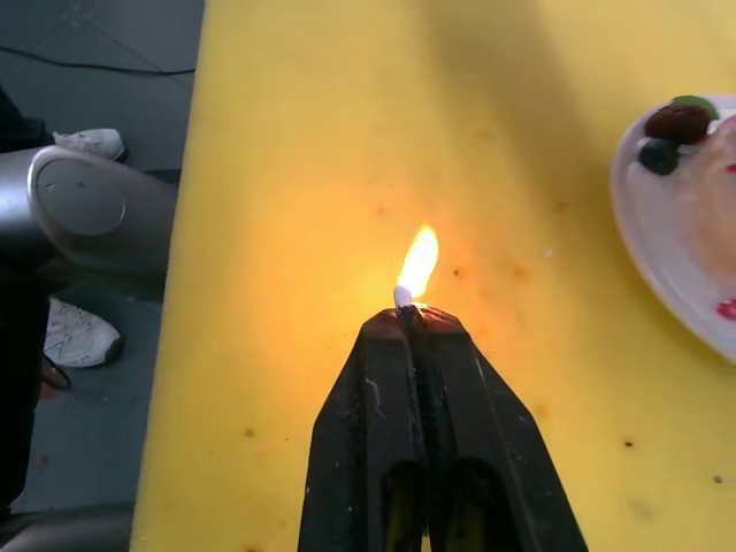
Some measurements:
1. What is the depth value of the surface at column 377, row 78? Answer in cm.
19.3 centimeters
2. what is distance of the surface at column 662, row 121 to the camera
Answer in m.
0.172 meters
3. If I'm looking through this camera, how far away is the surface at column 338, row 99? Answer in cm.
18.7 centimeters
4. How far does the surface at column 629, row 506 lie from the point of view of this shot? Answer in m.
0.142 meters
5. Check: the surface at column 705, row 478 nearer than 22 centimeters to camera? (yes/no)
yes
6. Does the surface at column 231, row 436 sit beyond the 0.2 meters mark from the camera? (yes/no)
no
